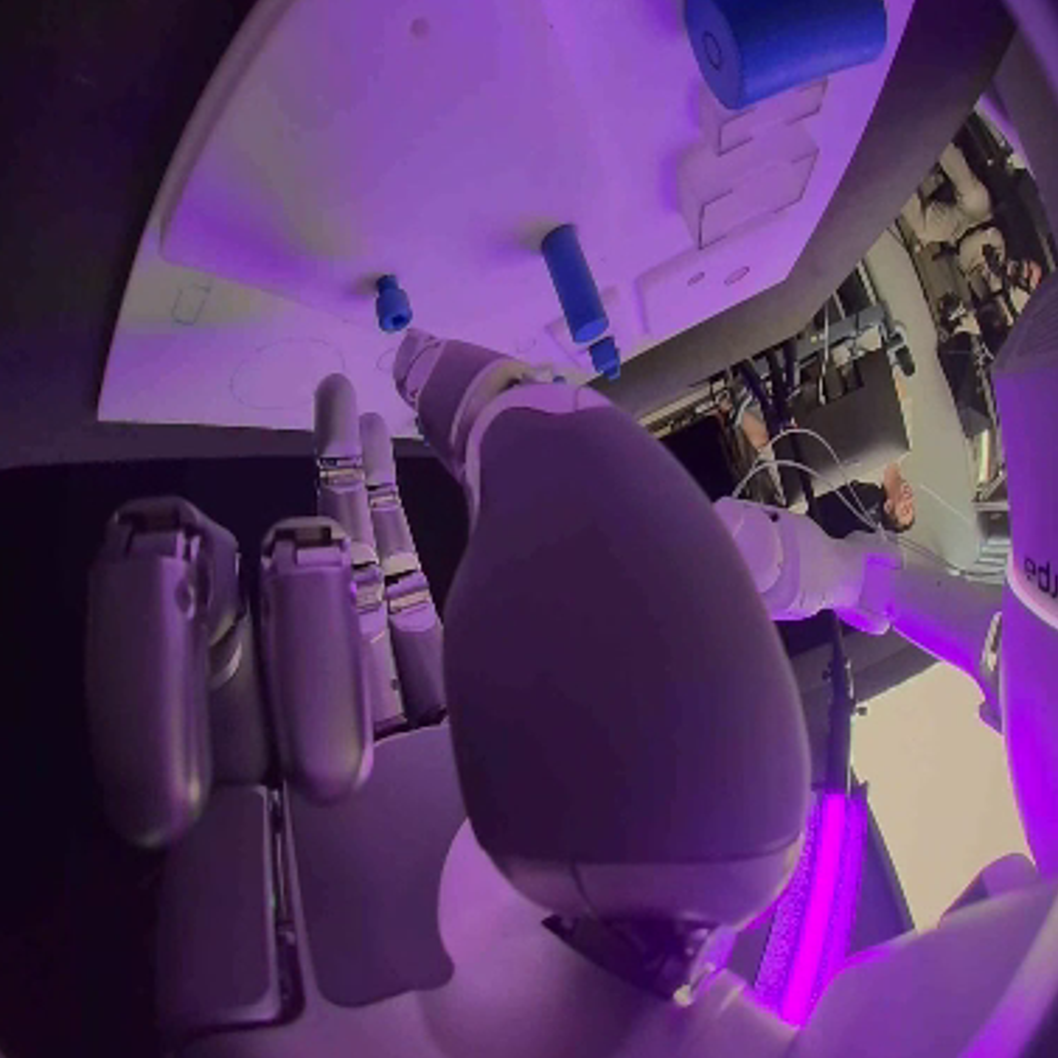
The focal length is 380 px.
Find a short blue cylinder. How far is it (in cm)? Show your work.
Pixel: (568, 265)
Edges: (556, 231), (593, 337)
Size in the image = √((593 - 556)² + (337 - 231)²) = 112 px
Real size ≈ 4.3 cm
Distance from the camera = focal length × real size / size in the image = 380 × 4.3 / 112 = 14.6 cm
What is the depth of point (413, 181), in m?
0.110
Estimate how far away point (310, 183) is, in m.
0.095
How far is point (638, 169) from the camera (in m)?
0.130
